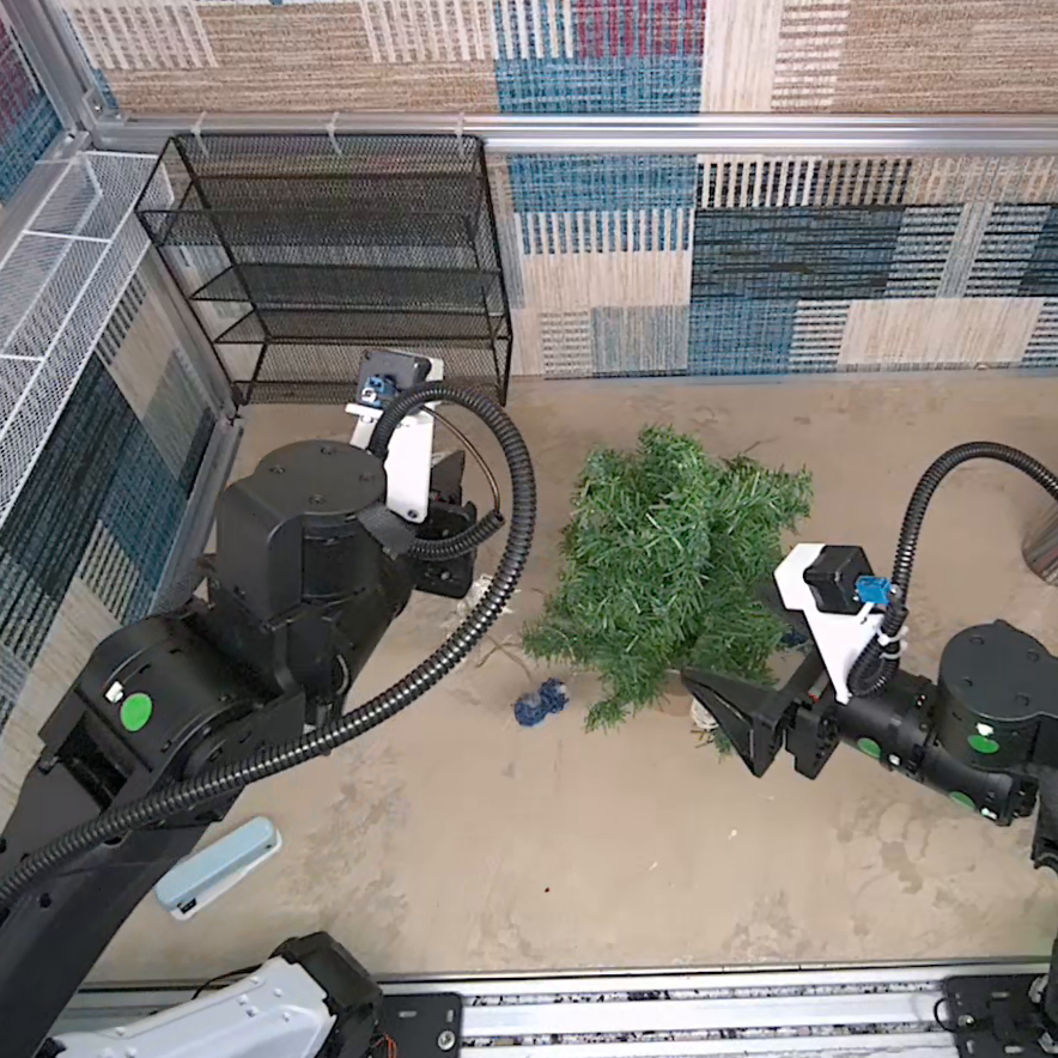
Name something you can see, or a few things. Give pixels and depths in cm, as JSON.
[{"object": "black wire shelf rack", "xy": [316, 268], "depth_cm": 113.1}]
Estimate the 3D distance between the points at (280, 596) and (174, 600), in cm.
7.2
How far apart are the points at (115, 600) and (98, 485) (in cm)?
13.3
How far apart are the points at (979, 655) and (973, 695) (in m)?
0.024
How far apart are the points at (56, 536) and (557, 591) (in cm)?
54.2
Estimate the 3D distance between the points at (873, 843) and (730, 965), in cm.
17.3
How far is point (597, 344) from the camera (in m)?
1.230
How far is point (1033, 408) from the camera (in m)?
1.217
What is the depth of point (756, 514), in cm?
71.4
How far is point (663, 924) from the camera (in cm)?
81.1
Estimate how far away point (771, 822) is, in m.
0.866
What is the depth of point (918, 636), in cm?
99.6
